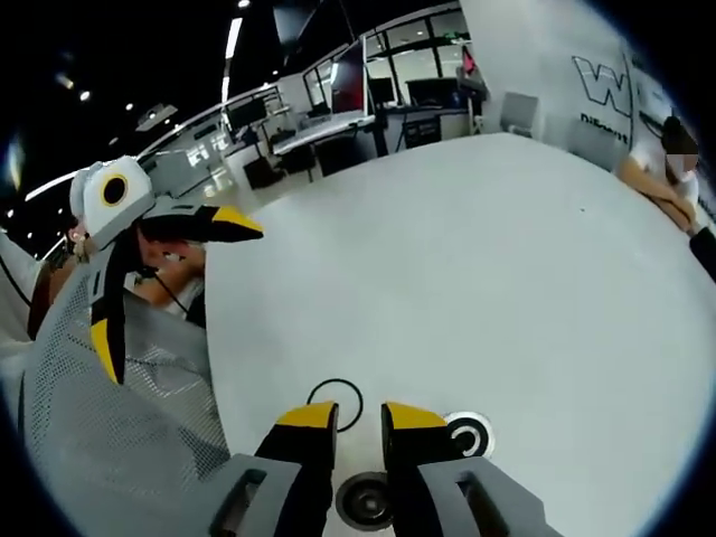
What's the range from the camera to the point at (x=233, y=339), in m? approximately 0.224 m
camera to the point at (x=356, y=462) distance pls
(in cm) approximately 12.7 cm
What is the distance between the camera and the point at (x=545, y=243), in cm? approximately 23.3 cm
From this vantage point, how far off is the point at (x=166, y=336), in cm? approximately 19.3 cm
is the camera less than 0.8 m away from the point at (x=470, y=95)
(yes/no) no
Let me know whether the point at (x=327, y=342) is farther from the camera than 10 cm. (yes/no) yes
